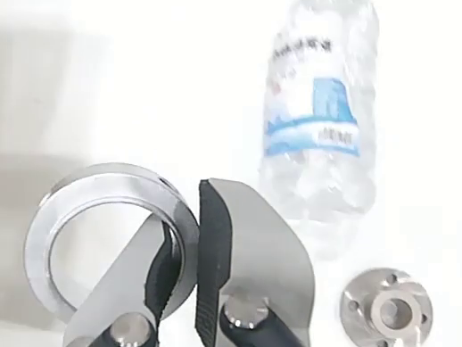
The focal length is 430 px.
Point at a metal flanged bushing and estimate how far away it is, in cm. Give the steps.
Position in the image: (386, 310)
Edge pixels: (354, 344), (416, 282)
Apparent size = √((416 − 354)² + (344 − 282)²) = 88 px
Real size ≈ 5.6 cm
Distance = focal length × real size / apparent size = 430 × 5.6 / 88 = 27.4 cm
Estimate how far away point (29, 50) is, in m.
0.34
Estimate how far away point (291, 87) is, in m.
0.25
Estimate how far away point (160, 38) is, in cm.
32.9
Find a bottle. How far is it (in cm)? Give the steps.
Position in the image: (318, 141)
Edge pixels: (264, 113), (373, 115)
Apparent size = √((373 − 264)² + (115 − 113)²) = 109 px
Real size ≈ 6.6 cm
Distance = focal length × real size / apparent size = 430 × 6.6 / 109 = 26.0 cm
